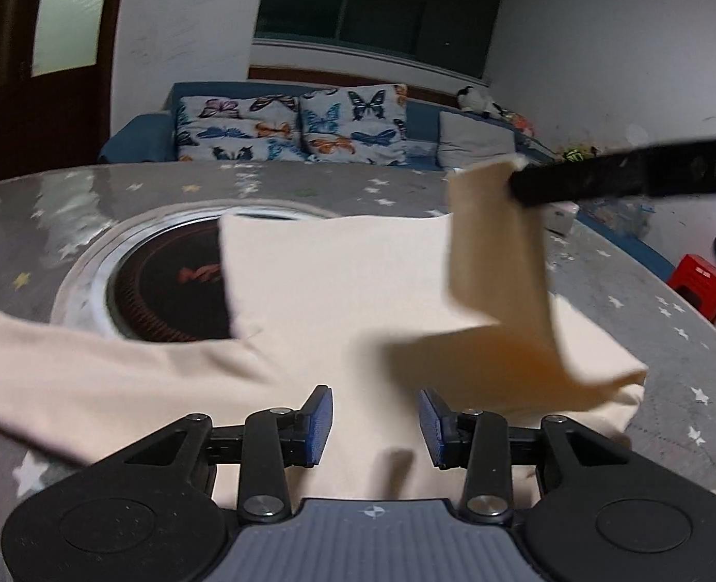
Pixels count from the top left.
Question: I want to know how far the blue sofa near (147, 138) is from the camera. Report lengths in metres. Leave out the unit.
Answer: 1.202

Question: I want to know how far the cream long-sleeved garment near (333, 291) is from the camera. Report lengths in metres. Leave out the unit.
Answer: 0.294

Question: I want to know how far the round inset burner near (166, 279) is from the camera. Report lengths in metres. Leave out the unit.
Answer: 0.281

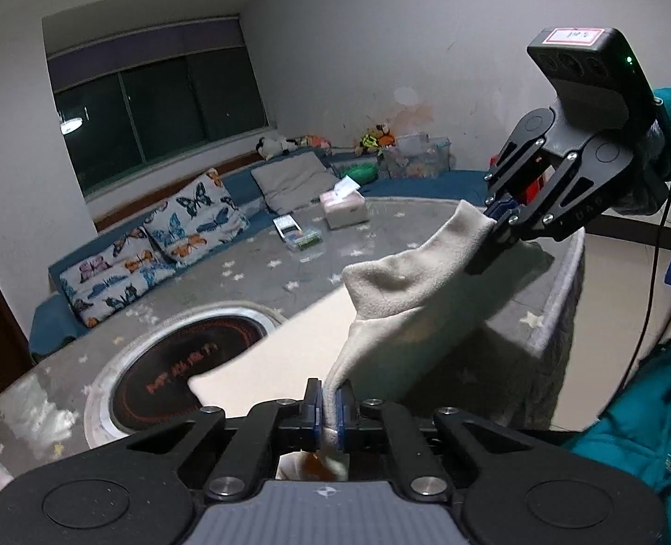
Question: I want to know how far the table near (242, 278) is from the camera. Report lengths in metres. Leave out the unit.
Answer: 0.604

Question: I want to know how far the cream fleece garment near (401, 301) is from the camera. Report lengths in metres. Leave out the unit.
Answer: 0.170

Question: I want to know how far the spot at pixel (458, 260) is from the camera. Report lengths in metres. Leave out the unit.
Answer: 0.191

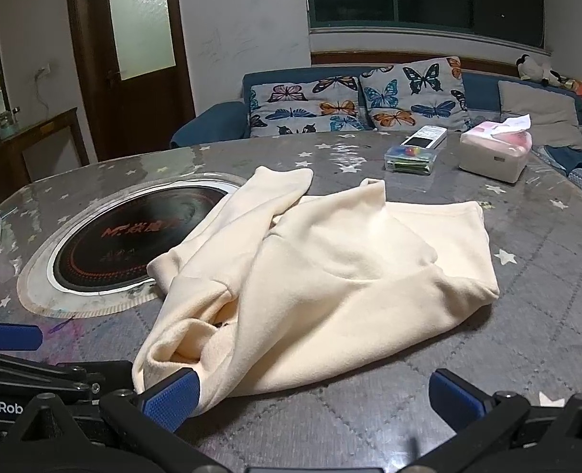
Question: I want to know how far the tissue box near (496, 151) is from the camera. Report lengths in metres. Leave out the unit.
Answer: 0.403

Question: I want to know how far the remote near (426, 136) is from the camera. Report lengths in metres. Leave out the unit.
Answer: 0.554

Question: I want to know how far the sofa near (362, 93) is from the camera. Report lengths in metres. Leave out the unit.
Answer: 1.912

